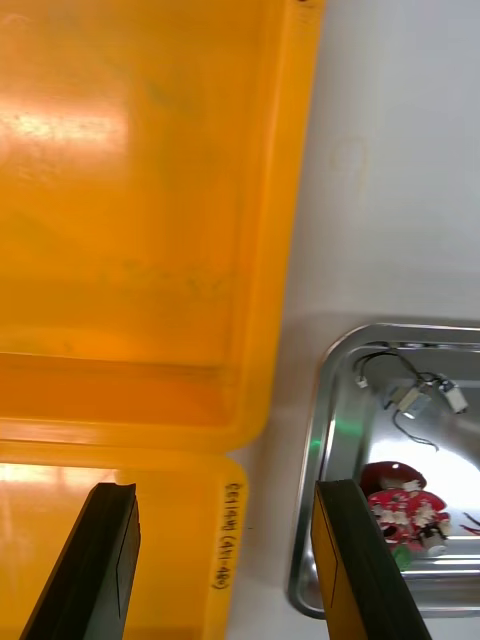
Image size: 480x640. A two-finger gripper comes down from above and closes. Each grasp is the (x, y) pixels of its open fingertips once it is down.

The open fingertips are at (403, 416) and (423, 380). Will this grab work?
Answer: Yes

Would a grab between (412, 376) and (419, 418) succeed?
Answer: Yes

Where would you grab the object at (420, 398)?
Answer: [[405, 416], [418, 378]]

